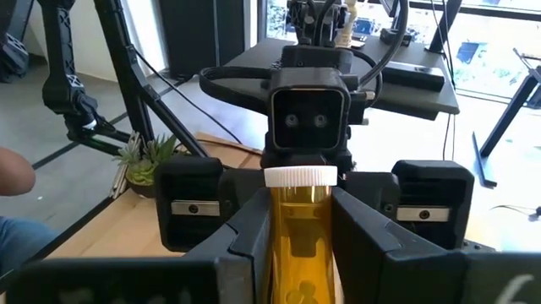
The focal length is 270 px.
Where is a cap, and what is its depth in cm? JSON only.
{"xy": [301, 176], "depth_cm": 9.5}
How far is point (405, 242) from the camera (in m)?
0.064
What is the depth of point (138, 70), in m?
0.515
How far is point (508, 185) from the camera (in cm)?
194.5
